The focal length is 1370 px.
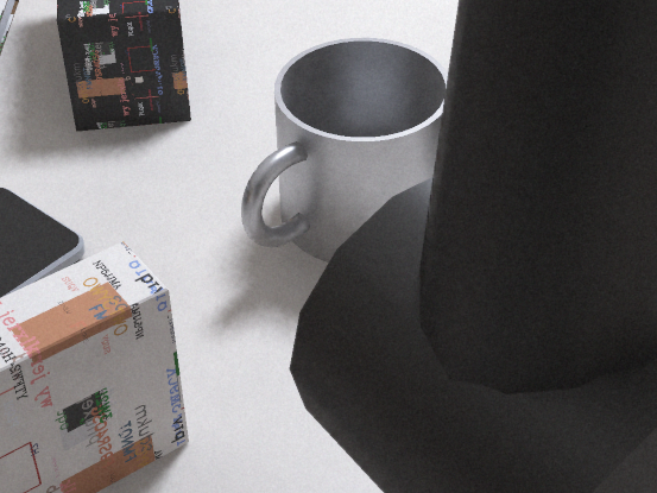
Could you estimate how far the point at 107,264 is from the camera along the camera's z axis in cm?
54.1

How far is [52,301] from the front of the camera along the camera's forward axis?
20.70 inches

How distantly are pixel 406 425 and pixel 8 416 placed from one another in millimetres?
233

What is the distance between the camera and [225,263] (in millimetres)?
677

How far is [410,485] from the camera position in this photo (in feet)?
1.095

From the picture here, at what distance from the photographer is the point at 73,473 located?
21.89 inches

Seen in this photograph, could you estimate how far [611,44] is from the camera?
0.254 meters

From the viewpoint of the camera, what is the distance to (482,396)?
0.315 m

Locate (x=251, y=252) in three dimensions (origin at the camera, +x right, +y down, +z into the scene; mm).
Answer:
(-39, 3, 683)

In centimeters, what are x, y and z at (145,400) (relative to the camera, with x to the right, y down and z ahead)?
(-7.5, 6.3, 55.9)

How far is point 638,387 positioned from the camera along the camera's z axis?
0.992 ft

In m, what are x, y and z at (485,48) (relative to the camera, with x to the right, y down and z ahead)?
(0.031, -0.040, 0.274)

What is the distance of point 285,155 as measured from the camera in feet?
2.064
